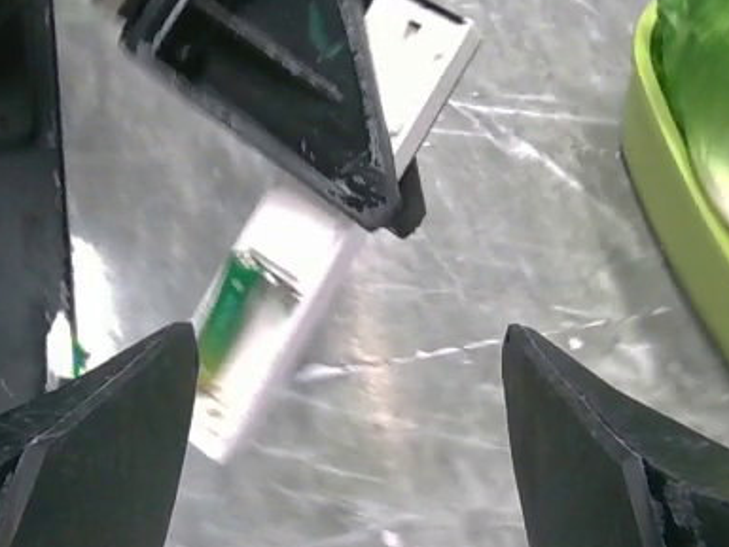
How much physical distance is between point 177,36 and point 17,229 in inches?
9.04

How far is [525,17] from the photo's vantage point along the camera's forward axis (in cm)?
48.6

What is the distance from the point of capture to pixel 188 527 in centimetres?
34.6

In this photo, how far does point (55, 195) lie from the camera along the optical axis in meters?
0.40

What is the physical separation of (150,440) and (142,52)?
122 millimetres

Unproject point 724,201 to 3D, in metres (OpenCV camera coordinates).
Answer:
(0.167, -0.033, 0.342)

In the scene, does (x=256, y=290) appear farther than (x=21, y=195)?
No

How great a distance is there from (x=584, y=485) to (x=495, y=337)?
31.0 cm

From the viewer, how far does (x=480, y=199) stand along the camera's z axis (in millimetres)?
429

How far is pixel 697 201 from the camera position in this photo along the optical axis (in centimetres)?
35.2

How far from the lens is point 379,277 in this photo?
1.326 feet

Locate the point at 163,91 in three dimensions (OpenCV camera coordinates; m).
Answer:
(-0.117, -0.106, 0.433)

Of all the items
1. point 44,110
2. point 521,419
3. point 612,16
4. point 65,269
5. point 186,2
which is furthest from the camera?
point 612,16

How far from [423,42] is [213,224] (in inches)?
8.83

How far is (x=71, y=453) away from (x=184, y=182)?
0.34 m

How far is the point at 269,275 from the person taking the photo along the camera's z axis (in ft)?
0.72

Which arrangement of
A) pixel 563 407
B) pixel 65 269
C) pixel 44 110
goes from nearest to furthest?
pixel 563 407
pixel 65 269
pixel 44 110

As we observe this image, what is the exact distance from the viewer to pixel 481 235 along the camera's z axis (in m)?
0.42

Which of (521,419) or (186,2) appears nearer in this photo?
(521,419)

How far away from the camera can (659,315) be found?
0.41m

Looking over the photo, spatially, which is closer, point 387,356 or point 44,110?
point 387,356

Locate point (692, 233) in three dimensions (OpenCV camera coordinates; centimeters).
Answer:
(16.7, -2.0, 37.7)

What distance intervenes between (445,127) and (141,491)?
359 mm
